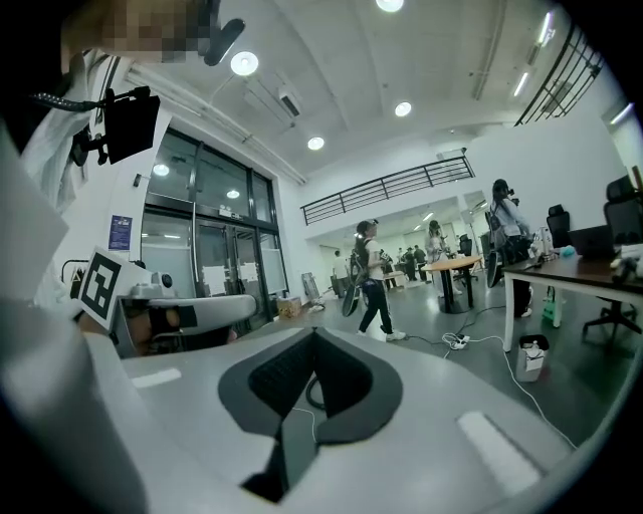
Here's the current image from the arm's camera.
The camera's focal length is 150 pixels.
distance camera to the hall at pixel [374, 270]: 5.7 feet.
